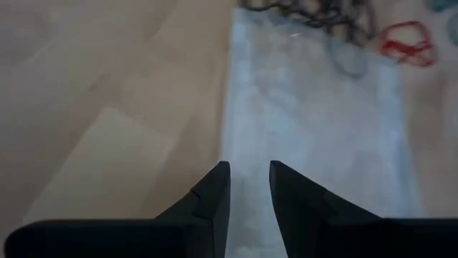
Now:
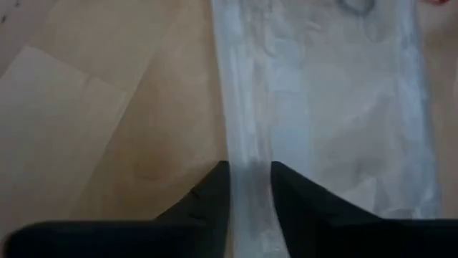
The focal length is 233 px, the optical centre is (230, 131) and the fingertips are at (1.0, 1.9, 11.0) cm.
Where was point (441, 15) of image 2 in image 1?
[425, 75]
